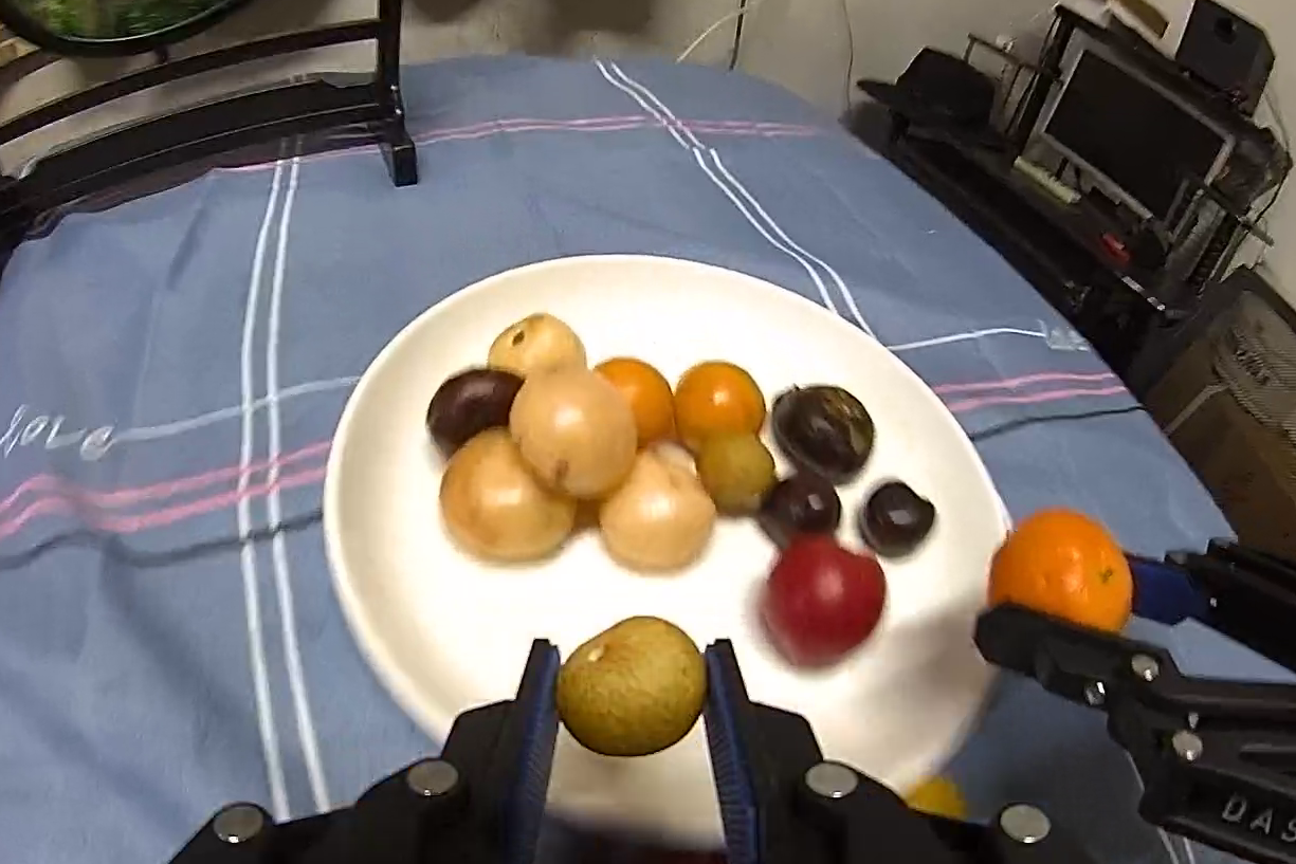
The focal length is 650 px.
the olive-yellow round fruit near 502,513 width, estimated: 4.4cm.
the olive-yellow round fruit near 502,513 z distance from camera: 20.2cm.
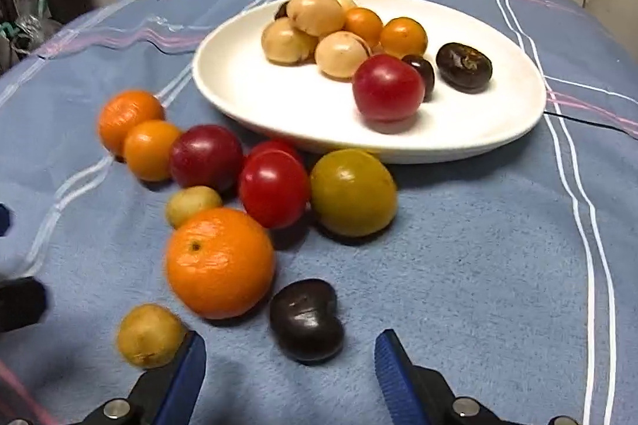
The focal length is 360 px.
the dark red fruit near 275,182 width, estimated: 2.9cm.
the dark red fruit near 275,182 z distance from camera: 14.1cm.
